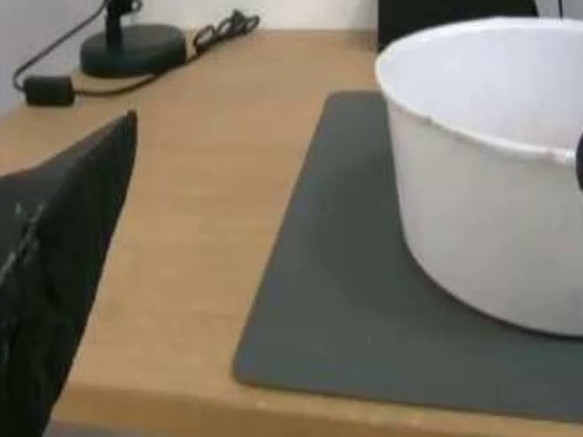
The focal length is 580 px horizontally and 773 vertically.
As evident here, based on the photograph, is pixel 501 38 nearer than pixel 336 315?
No

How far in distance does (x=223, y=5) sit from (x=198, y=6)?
1.74 inches

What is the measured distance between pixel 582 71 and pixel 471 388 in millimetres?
240

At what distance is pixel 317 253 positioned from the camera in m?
0.406

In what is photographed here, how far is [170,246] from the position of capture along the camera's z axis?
0.435 meters

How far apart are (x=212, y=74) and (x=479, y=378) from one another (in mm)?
524

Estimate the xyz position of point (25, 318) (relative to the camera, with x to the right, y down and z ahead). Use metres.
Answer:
(-0.039, 0.011, 0.087)

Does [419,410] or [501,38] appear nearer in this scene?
[419,410]

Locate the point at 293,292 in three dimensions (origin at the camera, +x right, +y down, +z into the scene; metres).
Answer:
(0.002, 0.035, 0.375)

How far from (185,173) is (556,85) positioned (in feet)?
1.062

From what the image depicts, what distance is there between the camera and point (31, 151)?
58.9cm

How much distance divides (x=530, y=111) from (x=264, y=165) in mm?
234

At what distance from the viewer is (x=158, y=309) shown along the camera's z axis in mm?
380

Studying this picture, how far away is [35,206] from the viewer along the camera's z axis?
0.302ft

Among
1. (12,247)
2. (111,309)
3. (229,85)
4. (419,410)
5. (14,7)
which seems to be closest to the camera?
(12,247)

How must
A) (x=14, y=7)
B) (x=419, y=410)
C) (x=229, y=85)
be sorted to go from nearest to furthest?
(x=419, y=410) → (x=229, y=85) → (x=14, y=7)

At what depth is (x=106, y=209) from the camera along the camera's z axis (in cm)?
11.4

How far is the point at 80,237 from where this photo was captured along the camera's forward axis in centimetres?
10.2

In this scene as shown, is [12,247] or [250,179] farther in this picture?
[250,179]

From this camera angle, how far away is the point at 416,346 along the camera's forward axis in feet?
1.084

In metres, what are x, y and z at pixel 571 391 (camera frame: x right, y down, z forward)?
(0.146, 0.067, 0.297)

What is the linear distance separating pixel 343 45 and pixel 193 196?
1.323ft

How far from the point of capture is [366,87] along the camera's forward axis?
2.200 feet
